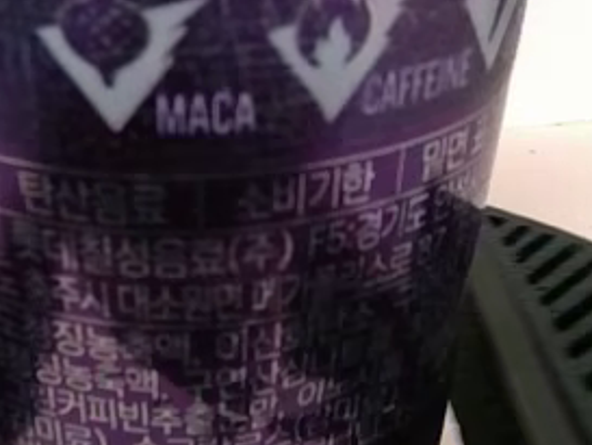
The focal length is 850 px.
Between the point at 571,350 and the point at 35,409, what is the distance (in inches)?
2.15

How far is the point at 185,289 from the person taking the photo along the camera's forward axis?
0.227ft

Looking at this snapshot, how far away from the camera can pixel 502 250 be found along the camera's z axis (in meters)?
0.11

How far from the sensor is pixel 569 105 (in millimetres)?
271

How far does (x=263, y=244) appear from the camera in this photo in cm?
6.8

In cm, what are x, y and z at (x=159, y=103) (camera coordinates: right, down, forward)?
(-1.0, -0.9, 6.1)

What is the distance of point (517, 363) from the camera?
91mm

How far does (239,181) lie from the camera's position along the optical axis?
0.213 feet

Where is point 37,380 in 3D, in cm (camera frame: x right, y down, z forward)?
(-2.3, 1.4, 7.6)

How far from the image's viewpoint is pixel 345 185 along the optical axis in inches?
2.70

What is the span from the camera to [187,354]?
72 mm

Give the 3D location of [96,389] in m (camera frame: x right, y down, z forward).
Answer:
(-0.018, 0.015, 0.075)

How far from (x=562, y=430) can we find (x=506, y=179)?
16.9 cm

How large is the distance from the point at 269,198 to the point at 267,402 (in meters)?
0.02

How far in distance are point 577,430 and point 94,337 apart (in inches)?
1.78

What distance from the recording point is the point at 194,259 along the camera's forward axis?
6.8 cm
